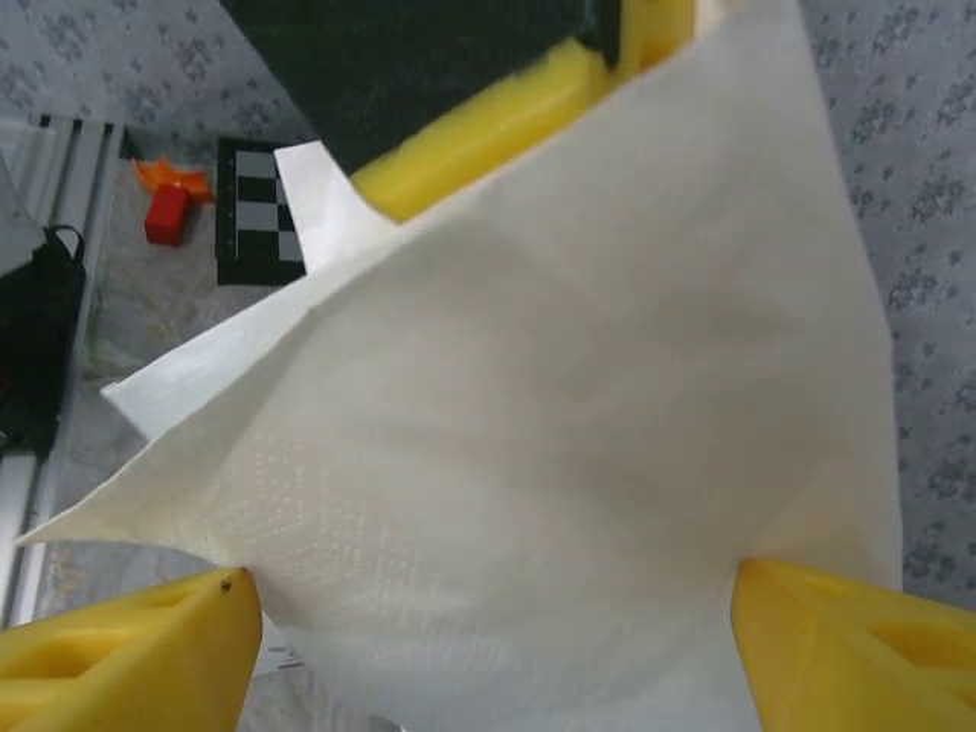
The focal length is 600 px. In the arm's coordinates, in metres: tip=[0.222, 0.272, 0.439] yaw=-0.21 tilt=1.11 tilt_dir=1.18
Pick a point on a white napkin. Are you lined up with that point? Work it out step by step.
White napkin: at (493, 481)
Spot straight below the gripper: (496, 592)
Error right in the picture ~ -0.007 m
Error up in the picture ~ 0.009 m
Picture right, in the arm's axes = (cos(yaw), sin(yaw)) = (cos(-0.21), sin(-0.21)) = (0.978, -0.208)
Picture up, in the arm's axes = (-sin(yaw), cos(yaw)) = (0.208, 0.978)
Move = error right * picture right + error up * picture up = -0.007 * (0.978, -0.208) + 0.009 * (0.208, 0.978) = (-0.005, 0.010) m
Goal = tip + move = (0.222, 0.272) + (-0.005, 0.010) = (0.217, 0.282) m
Length of the move = sqrt((-0.005)**2 + 0.010**2) = 0.011 m
Lined up (within 0.02 m)? 0.011 < 0.02, so yes
